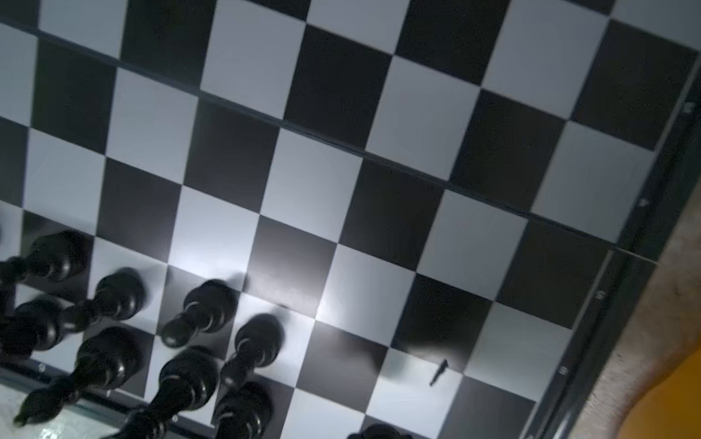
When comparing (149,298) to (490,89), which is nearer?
(490,89)

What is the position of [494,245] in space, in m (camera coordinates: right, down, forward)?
(0.047, 0.008, 0.115)

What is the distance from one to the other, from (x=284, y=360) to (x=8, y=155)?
11.5 centimetres

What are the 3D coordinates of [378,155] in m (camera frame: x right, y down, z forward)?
(0.009, -0.018, 0.117)

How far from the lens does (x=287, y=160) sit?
0.12 metres

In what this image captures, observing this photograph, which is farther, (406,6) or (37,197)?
(37,197)

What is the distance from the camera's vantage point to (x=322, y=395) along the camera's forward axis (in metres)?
0.13

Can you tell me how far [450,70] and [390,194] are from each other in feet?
0.13

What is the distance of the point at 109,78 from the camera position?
0.13 meters

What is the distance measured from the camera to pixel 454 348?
12.2 centimetres

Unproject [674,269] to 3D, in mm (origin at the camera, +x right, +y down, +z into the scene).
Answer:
(119, 17, 126)

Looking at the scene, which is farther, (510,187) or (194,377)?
(194,377)

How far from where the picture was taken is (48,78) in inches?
5.17

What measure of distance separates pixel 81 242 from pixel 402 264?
0.374 feet

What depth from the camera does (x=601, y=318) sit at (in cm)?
11.3

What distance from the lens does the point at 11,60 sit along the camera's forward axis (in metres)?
0.13

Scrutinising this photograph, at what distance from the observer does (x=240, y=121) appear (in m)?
0.12

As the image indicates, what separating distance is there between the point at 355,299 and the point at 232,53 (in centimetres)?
8.2

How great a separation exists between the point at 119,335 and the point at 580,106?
0.17 m

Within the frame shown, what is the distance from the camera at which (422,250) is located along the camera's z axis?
119 millimetres

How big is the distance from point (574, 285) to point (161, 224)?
0.14 m
